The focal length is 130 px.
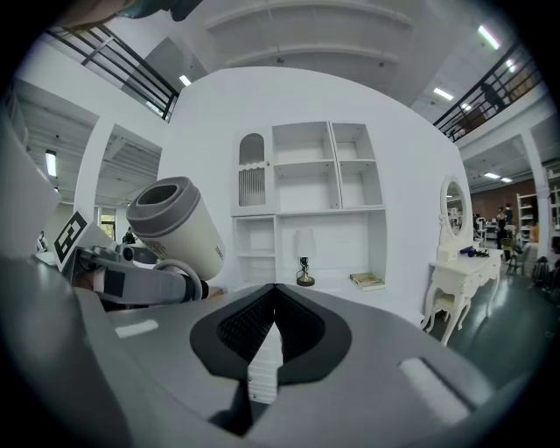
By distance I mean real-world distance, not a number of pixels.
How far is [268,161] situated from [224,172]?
21.79 inches

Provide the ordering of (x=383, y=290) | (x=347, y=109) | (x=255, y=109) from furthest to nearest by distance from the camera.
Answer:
(x=255, y=109)
(x=347, y=109)
(x=383, y=290)

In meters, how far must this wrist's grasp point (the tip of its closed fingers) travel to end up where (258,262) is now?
0.998

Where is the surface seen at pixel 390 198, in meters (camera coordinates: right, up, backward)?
(0.876, 0.186, -0.849)

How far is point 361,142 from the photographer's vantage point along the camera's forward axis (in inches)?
32.36

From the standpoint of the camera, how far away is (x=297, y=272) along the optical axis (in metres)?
1.000

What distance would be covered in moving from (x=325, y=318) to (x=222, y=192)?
1241 mm

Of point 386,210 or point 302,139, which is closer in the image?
point 386,210

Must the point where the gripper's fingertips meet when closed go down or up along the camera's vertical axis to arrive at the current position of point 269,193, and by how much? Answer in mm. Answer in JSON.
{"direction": "up", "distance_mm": 225}

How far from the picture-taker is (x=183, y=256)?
0.357 feet

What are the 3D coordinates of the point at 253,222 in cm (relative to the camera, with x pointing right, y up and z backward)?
(-20.7, -0.6, -107.0)

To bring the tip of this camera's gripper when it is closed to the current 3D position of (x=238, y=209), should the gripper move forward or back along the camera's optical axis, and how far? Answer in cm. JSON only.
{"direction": "forward", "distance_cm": 72.0}

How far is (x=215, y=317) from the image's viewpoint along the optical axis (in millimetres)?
58

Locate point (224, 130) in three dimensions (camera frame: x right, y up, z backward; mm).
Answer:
(-567, 954, -1170)

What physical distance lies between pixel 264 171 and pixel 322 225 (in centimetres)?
58.1

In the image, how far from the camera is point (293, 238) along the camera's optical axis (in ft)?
3.353

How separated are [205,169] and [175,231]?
1.387 m

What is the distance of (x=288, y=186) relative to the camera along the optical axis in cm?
103.3

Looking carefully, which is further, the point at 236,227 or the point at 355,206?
the point at 236,227

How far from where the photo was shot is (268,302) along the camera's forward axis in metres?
0.095

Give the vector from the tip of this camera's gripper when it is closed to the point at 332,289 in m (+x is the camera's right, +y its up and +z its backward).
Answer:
(0.352, -0.375, -0.650)

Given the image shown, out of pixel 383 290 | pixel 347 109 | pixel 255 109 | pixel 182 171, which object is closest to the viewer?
pixel 383 290

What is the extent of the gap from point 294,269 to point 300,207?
485mm

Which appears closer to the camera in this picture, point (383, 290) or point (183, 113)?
point (383, 290)

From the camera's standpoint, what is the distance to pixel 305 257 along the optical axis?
878mm

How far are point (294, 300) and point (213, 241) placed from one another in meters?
0.112

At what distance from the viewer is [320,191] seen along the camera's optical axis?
991 mm
